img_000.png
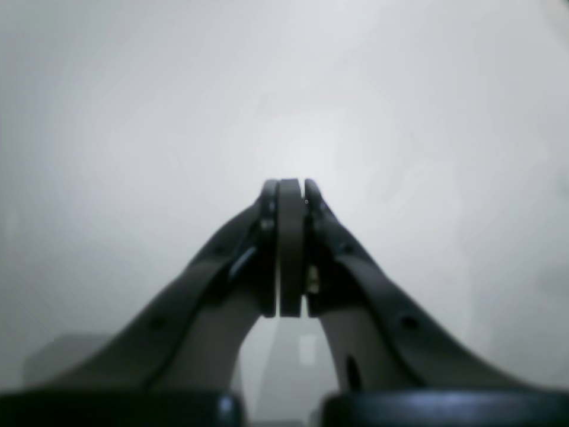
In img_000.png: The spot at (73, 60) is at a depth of 17.6cm.
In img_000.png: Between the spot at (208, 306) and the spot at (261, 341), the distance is 11.2cm.
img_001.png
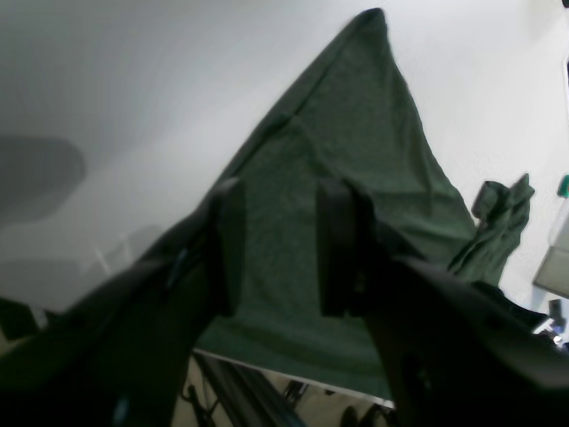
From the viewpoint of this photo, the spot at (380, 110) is 29.2cm away.
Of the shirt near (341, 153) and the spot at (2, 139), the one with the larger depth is the shirt near (341, 153).
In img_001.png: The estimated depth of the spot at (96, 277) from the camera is 19.5cm.
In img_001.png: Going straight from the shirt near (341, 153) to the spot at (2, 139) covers 22.4cm.
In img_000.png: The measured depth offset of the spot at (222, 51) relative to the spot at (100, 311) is 3.4cm.
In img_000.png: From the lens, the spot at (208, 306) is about 6.9cm away.
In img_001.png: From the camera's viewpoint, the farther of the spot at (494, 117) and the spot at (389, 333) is the spot at (494, 117).
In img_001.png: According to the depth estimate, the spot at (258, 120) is 23.2cm from the camera.
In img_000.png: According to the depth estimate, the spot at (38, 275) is 15.8cm from the camera.
